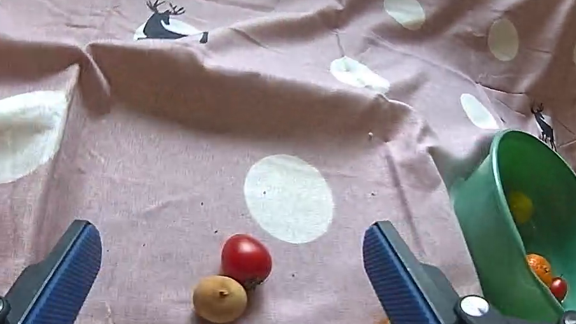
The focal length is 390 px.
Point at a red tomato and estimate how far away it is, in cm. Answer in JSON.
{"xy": [244, 256], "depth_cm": 20.1}
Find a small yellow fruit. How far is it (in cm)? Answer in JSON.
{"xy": [219, 296], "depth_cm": 18.0}
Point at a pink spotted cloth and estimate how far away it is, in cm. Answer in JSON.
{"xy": [170, 23], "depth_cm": 34.9}
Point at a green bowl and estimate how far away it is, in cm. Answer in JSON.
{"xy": [520, 162], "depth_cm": 31.1}
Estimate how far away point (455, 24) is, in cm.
52.7
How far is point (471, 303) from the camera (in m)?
0.069
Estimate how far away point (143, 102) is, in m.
0.270
